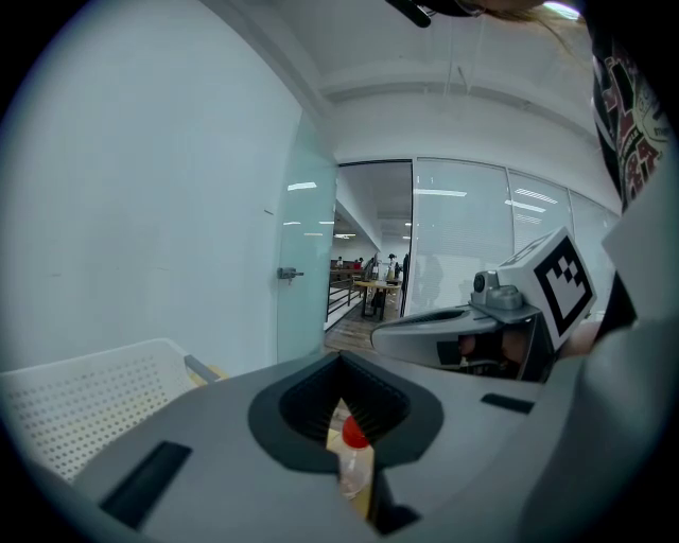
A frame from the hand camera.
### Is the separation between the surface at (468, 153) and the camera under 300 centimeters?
Yep

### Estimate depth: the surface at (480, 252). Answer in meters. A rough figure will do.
1.29 meters

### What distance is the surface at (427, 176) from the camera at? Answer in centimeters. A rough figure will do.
144 centimeters

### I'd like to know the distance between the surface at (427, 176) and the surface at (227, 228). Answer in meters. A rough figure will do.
1.88 meters

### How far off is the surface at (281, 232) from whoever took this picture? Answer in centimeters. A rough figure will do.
106 centimeters

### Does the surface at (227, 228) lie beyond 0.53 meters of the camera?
Yep

